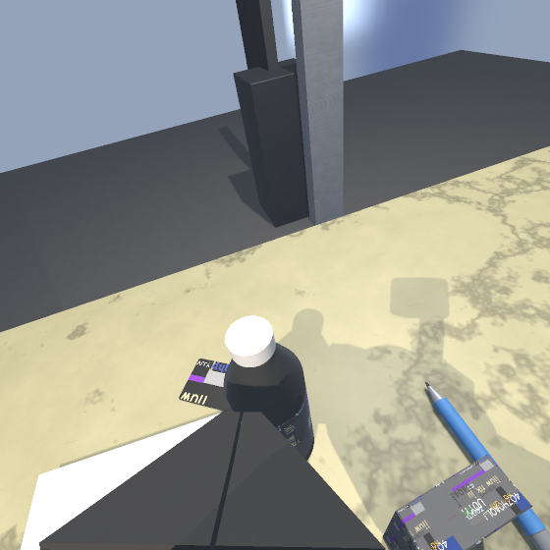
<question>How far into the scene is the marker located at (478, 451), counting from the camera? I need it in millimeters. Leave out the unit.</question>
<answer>272</answer>
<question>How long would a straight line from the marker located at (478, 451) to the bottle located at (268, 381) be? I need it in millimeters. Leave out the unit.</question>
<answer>206</answer>
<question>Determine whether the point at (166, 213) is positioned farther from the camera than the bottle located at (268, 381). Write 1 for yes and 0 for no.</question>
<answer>1</answer>
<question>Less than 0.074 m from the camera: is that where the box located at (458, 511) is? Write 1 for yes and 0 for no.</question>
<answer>0</answer>
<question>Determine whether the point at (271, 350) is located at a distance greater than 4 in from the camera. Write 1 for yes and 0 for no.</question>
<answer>1</answer>
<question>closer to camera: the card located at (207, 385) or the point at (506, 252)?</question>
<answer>card located at (207, 385)</answer>
